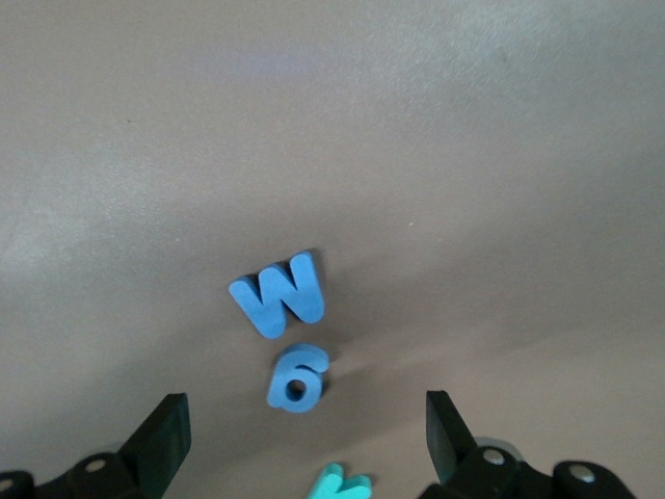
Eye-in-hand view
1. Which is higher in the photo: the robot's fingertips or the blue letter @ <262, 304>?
the blue letter @ <262, 304>
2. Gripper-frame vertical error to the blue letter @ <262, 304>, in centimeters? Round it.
up: 3 centimetres
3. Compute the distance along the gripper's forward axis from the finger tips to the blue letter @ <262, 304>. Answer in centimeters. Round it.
2 centimetres
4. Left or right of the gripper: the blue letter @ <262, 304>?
left
